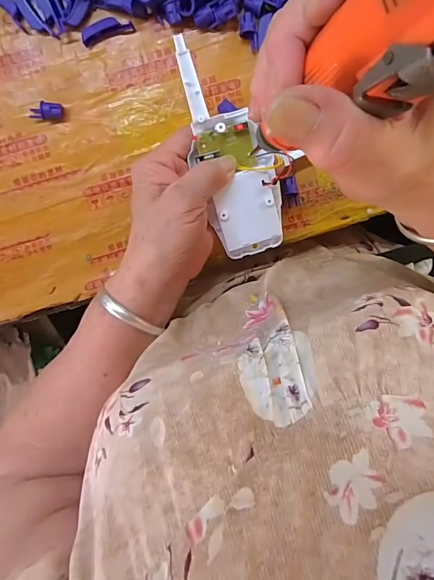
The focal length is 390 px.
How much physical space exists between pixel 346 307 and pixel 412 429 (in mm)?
79

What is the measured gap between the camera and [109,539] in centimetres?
20.0

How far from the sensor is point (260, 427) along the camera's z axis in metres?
0.210

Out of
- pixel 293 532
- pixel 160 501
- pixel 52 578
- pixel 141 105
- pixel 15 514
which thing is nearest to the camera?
pixel 293 532

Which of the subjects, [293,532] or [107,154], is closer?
[293,532]

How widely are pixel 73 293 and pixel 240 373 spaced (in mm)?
194

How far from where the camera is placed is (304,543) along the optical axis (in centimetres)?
17.6

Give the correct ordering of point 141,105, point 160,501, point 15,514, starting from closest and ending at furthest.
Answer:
point 160,501 < point 15,514 < point 141,105

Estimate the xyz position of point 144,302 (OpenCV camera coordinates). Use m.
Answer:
(-0.051, 0.008, 0.279)

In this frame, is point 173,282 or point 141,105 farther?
point 141,105

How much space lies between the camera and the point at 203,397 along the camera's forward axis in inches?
8.71

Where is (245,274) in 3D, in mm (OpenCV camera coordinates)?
(27, -15, 345)

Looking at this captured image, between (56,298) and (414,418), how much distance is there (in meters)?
0.297

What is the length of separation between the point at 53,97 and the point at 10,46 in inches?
2.11

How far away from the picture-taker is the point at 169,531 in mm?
188

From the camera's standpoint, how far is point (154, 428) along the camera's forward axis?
22.3 centimetres

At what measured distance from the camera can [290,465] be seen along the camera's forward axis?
0.640 ft

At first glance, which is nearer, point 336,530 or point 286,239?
point 336,530

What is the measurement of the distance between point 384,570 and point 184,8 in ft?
1.212

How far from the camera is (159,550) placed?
0.608 feet

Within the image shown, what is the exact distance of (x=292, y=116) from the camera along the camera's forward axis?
0.113 m

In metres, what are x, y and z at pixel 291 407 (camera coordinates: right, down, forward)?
(0.040, 0.061, 0.212)

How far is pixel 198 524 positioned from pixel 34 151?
12.09 inches
